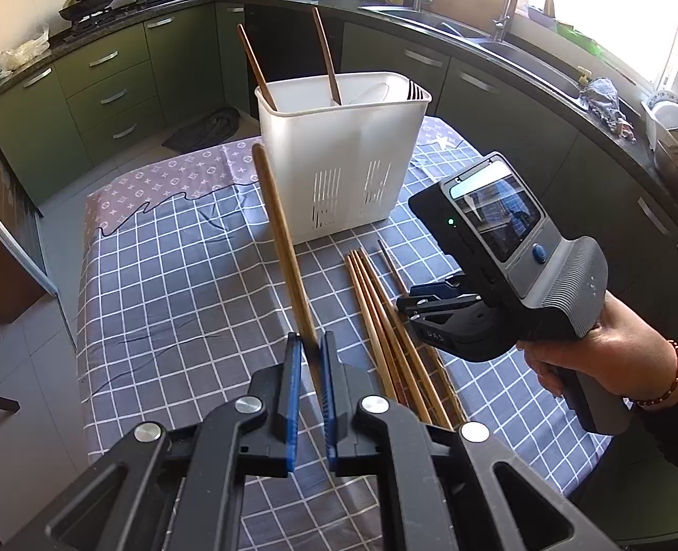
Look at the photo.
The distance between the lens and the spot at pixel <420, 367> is 0.269 m.
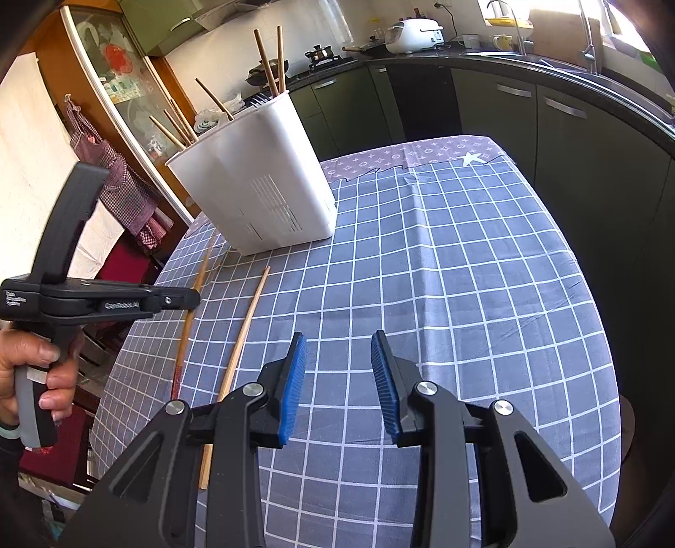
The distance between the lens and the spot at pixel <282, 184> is 0.227 m.
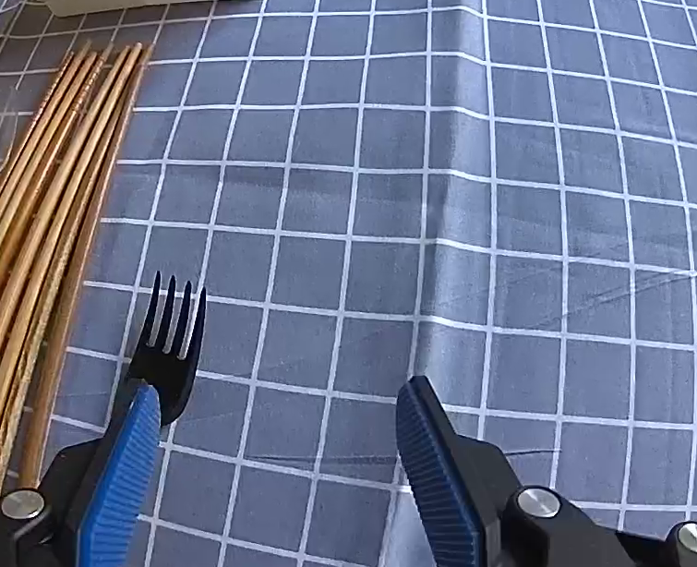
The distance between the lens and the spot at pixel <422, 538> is 0.166 m.
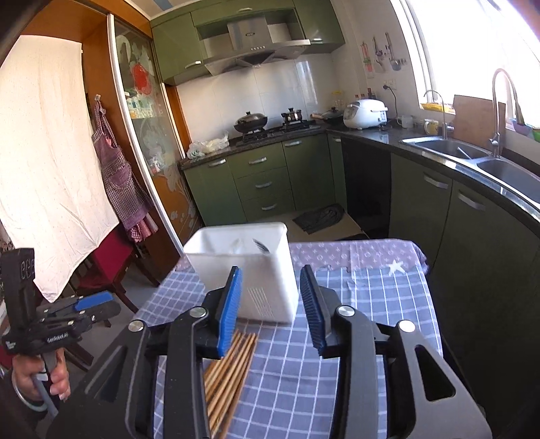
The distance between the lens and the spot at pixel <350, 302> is 0.310 m.
